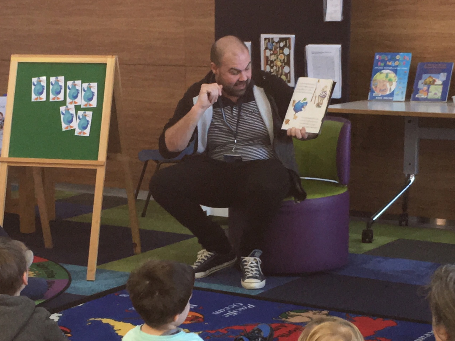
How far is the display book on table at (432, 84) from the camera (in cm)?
546.1
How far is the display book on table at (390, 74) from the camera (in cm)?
561.7
